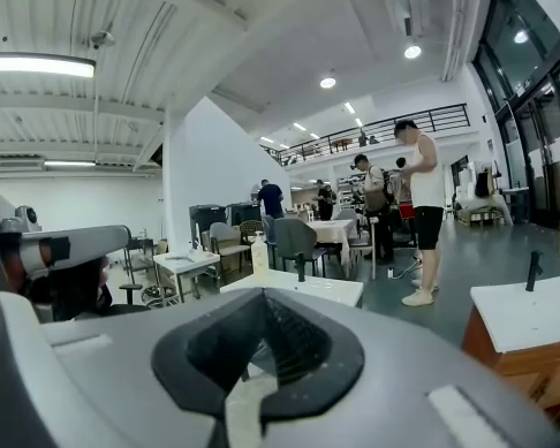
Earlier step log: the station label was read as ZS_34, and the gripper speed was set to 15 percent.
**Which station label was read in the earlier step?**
The station label was read as ZS_34.

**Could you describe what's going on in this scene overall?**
Several people are standing around a big, bright room furnished with tables and chairs, and a man in a white sleeveless top and black shorts stands to the right with his head bowed. Part of the grey device carrying the camera fills the foreground, with a dark-rimmed opening in it. An upper level with a black railing runs along the back, and tall windows line the right side.

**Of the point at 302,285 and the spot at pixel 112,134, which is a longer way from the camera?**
the spot at pixel 112,134

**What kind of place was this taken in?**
It is a large indoor room with white walls, a high ceiling and a smooth grey-green floor.

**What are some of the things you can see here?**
I can see several people, chairs, white-topped tables, a pump bottle, a balcony railing and ceiling lights.

